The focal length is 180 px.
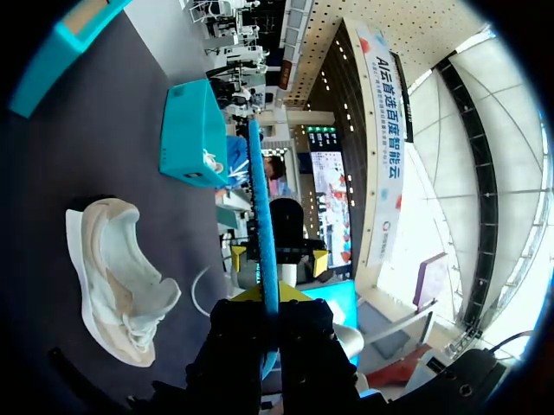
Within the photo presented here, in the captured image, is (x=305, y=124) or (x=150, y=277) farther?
(x=305, y=124)

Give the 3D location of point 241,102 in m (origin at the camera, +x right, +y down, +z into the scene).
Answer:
(-1.026, -3.392, 4.890)

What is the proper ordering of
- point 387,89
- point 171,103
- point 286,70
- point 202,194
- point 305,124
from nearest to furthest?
point 171,103 → point 202,194 → point 387,89 → point 286,70 → point 305,124

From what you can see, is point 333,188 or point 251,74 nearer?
point 251,74

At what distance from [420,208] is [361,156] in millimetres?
2842

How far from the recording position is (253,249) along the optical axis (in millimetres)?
284

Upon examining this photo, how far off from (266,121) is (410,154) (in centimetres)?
589.7

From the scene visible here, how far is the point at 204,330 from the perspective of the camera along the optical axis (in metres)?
0.569

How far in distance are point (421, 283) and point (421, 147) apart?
5366 mm

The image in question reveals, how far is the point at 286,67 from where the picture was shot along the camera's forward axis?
5.374 m

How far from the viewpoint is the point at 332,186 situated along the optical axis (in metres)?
6.868

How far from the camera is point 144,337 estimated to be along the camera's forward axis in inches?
6.49

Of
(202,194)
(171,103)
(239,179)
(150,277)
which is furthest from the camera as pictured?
(239,179)

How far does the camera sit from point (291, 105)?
288.18 inches

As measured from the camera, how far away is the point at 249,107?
6.349 metres

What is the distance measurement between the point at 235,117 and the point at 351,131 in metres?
4.432

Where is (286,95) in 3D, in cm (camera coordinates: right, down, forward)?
(53.3, -523.1, 703.6)

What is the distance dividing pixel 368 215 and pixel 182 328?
251.65 inches

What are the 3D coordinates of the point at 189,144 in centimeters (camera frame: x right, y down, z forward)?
(-23.2, -18.1, 43.3)

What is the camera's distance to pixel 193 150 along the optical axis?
43.5cm

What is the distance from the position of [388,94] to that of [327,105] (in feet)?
9.272

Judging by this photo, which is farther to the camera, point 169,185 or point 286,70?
point 286,70

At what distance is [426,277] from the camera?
153.7cm
